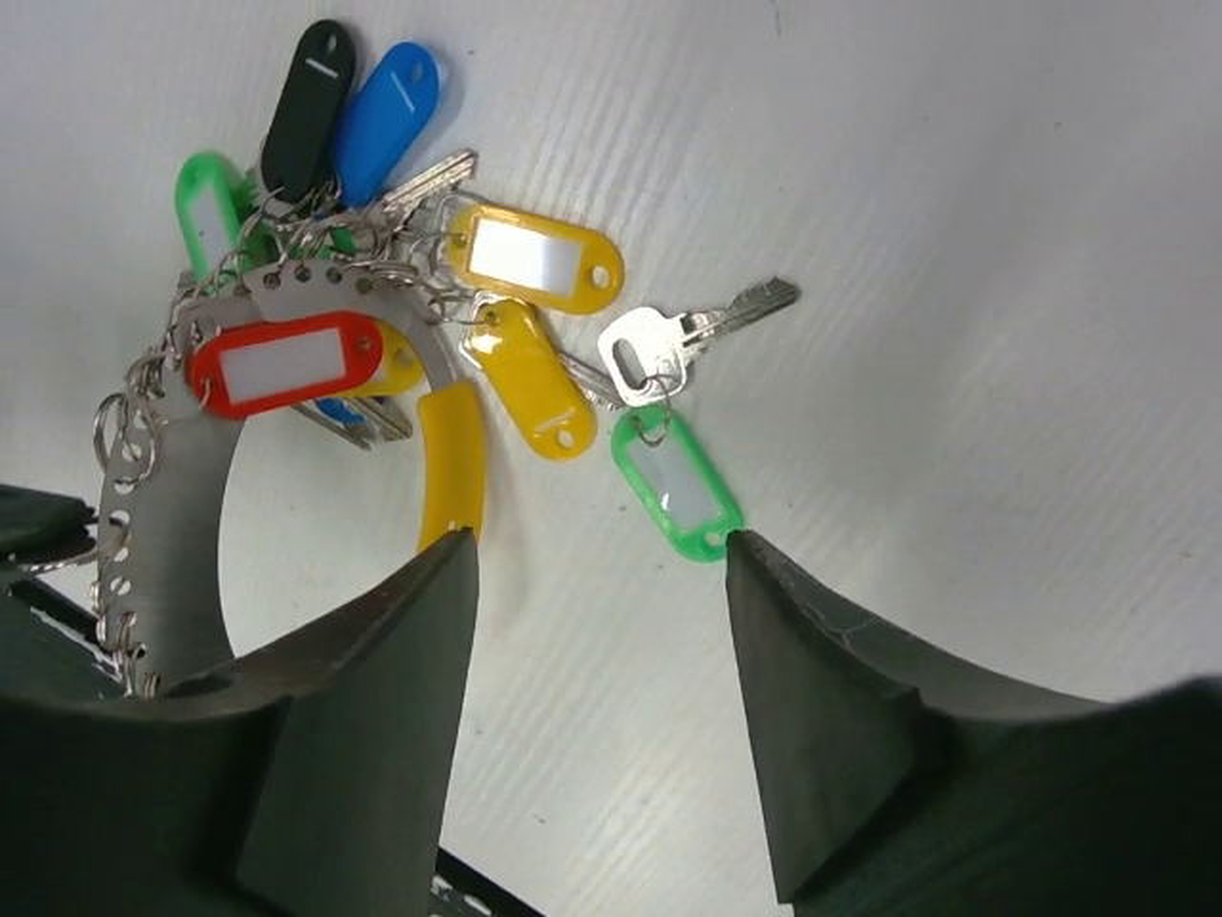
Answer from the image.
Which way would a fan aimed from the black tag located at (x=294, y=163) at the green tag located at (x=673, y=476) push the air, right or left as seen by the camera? right
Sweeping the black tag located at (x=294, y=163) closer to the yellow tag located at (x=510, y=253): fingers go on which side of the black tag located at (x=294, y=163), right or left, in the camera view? left
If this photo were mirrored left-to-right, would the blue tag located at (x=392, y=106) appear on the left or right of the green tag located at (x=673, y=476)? right
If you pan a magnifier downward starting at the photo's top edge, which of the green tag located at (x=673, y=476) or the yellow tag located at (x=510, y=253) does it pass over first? the yellow tag
